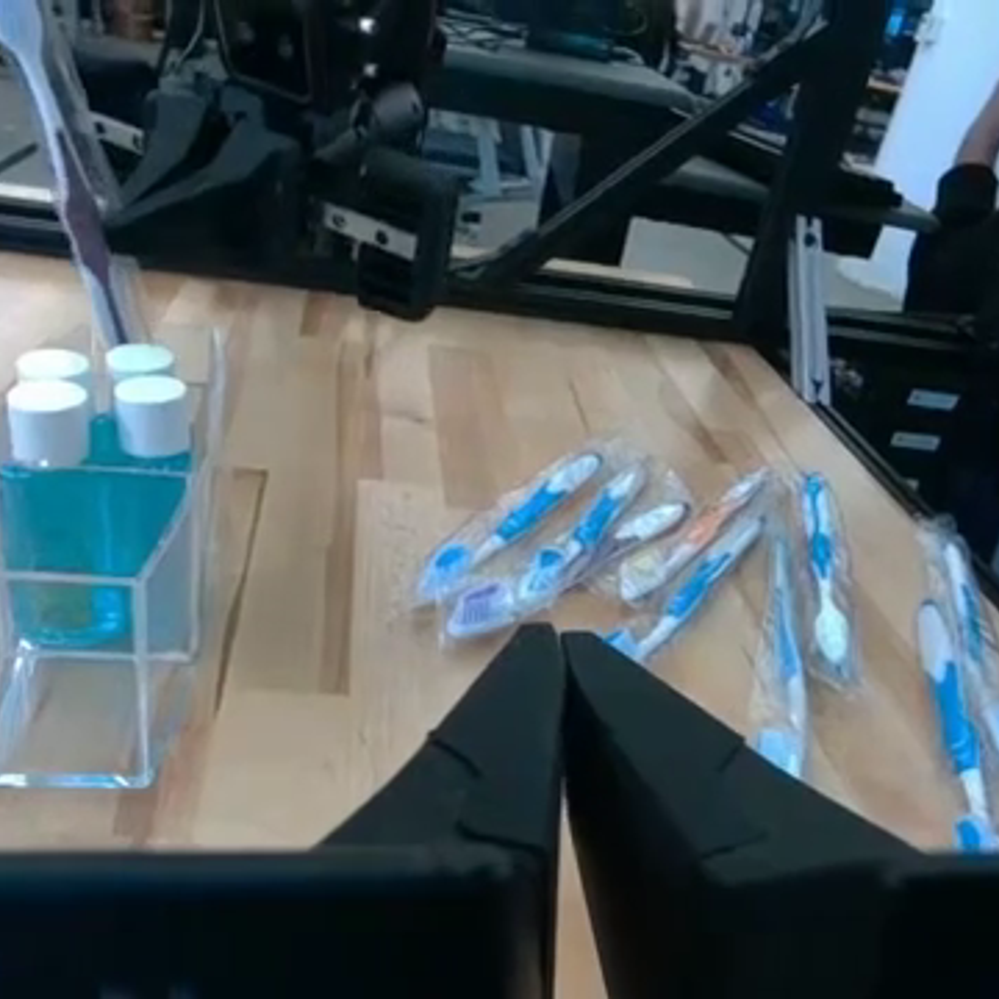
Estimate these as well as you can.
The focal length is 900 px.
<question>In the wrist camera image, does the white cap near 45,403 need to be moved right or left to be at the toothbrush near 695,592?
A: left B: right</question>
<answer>B</answer>
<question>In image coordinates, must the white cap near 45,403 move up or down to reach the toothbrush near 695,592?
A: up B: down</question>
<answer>B</answer>
